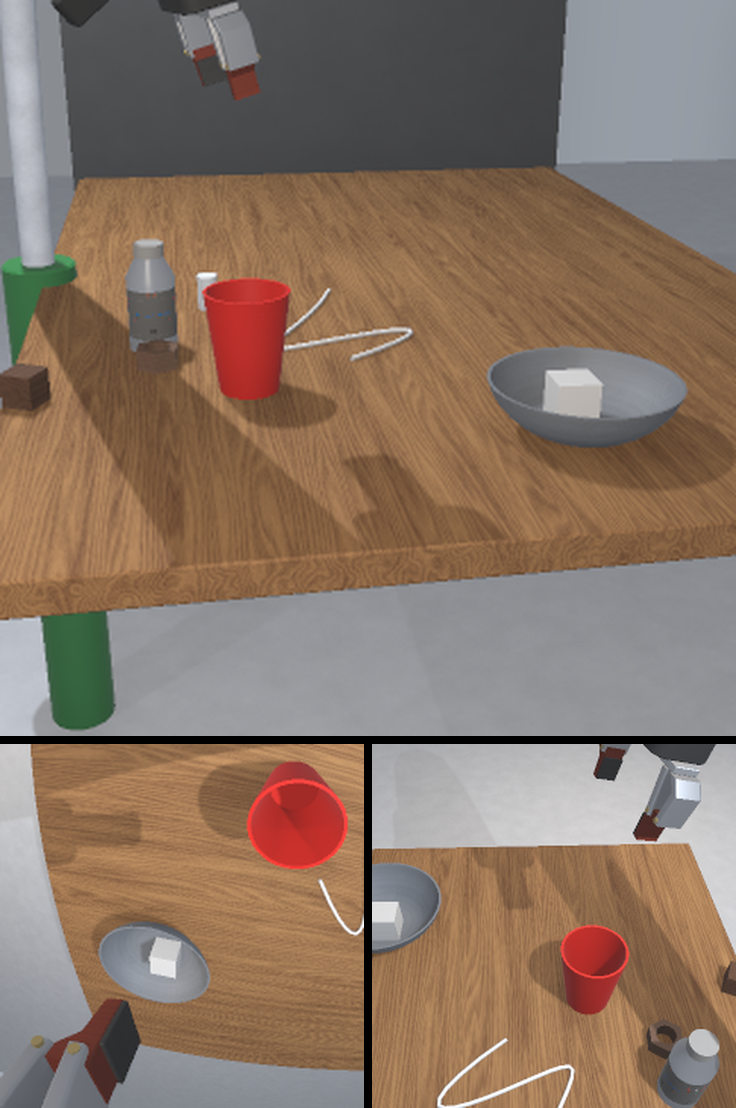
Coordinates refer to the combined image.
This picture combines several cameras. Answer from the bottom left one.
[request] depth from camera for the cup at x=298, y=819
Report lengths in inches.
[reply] 12.3 inches
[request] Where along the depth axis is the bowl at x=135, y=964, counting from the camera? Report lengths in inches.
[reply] 21.7 inches
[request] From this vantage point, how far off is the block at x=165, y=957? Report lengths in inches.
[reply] 18.9 inches
